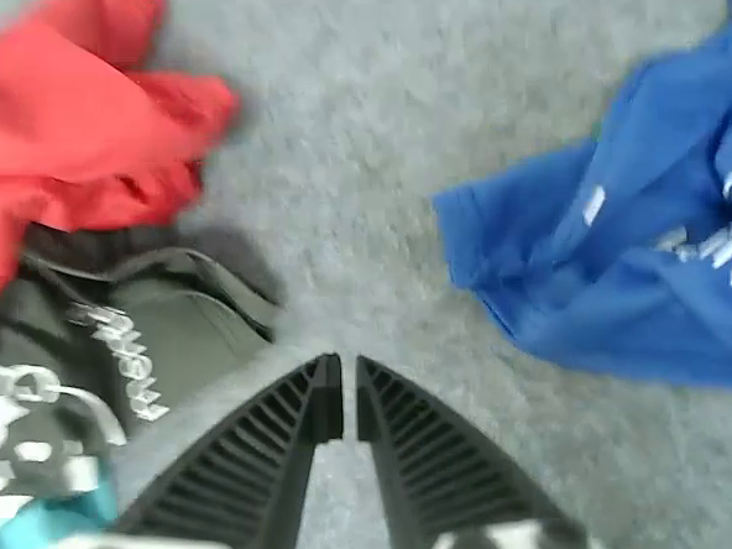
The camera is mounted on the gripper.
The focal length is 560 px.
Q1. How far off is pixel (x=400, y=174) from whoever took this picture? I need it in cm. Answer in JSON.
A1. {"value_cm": 29.6}

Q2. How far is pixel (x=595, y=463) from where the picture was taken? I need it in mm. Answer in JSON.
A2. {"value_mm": 241}

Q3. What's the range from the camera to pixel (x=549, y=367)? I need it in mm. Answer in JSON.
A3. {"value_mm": 254}

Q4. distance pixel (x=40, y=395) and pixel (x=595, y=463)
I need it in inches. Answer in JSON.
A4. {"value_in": 10.1}

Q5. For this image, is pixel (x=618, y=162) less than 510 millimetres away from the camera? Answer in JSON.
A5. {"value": true}

